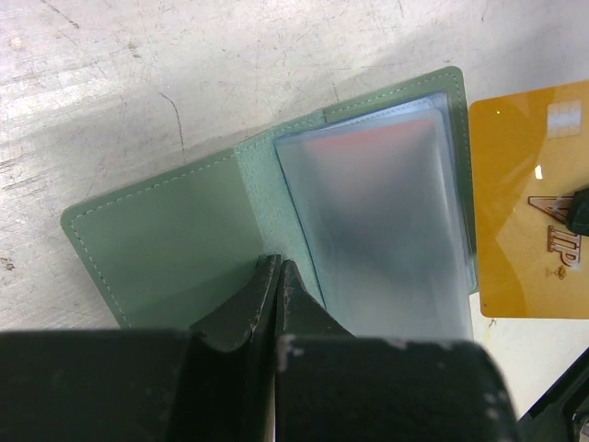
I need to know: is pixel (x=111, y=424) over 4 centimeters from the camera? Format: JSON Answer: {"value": false}
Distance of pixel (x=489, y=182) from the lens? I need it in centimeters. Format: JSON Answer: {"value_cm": 12.1}
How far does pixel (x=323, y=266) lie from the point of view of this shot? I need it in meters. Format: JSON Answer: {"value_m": 0.158}
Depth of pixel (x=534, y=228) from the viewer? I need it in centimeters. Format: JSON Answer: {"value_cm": 12.2}
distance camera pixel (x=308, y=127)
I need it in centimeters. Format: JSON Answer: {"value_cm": 14.9}
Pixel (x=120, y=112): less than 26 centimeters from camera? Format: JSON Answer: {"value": true}
